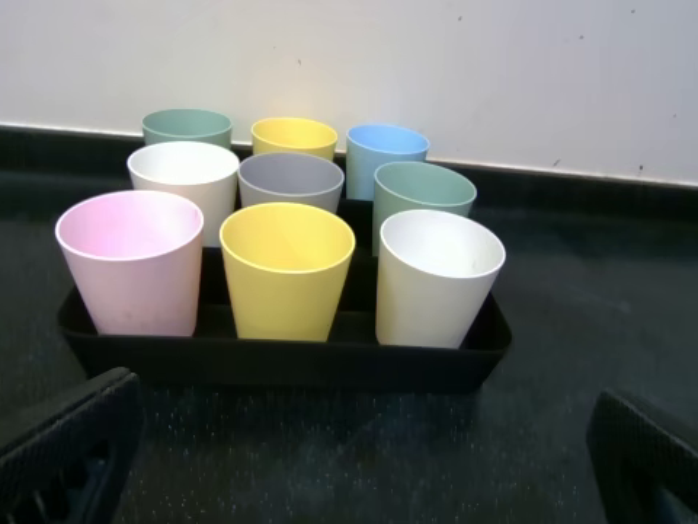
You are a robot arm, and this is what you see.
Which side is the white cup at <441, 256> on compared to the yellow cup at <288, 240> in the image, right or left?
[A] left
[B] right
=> [B]
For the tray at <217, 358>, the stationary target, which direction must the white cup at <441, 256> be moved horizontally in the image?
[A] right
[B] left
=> [B]
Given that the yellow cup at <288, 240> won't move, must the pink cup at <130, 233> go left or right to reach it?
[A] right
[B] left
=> [A]
